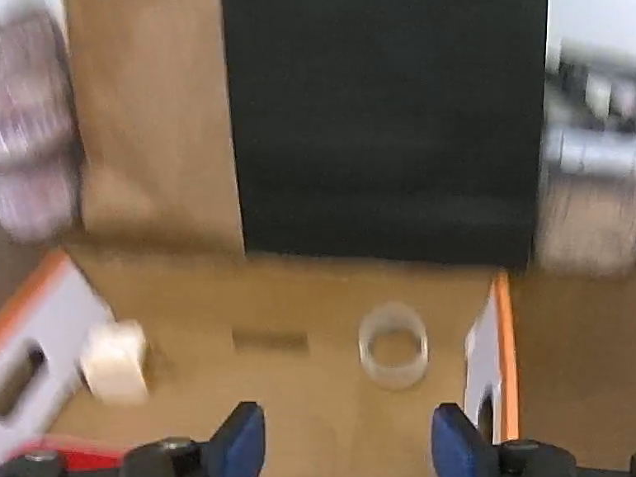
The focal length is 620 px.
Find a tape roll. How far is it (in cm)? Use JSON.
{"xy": [391, 318], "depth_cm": 41.8}
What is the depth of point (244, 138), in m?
0.51
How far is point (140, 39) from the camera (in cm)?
52.6
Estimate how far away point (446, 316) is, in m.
0.42
